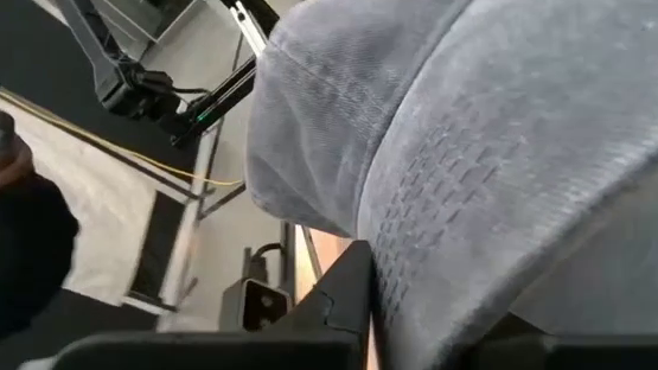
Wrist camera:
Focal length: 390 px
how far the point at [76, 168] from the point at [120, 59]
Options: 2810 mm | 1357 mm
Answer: 1357 mm
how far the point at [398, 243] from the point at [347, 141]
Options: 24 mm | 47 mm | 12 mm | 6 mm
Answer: 47 mm
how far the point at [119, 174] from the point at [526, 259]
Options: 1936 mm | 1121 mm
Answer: 1936 mm
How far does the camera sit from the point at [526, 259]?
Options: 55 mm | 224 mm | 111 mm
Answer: 55 mm
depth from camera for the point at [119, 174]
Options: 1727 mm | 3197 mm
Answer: 1727 mm
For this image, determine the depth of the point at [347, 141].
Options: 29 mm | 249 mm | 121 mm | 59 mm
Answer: 121 mm
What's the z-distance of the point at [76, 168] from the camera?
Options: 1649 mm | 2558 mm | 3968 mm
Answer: 1649 mm
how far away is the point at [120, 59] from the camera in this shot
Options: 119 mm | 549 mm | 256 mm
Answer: 549 mm
